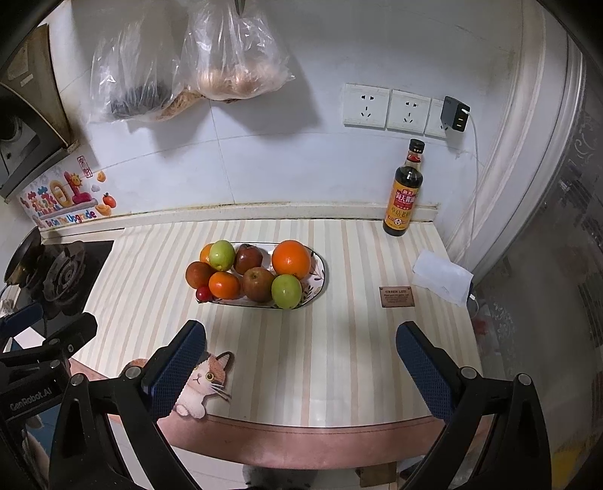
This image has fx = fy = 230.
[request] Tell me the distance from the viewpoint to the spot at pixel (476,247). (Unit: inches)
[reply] The camera is 18.5 inches from the spot at pixel (476,247).
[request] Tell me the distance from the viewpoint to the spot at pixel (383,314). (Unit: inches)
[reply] The camera is 17.0 inches from the spot at pixel (383,314).
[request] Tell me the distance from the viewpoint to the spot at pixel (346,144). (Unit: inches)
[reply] The camera is 17.6 inches from the spot at pixel (346,144).
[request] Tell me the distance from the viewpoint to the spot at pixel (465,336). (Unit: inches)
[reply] The camera is 15.0 inches from the spot at pixel (465,336).
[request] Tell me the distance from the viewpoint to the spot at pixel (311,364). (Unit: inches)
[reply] The camera is 14.9 inches from the spot at pixel (311,364).
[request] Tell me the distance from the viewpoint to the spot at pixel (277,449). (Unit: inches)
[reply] The camera is 11.1 inches from the spot at pixel (277,449).
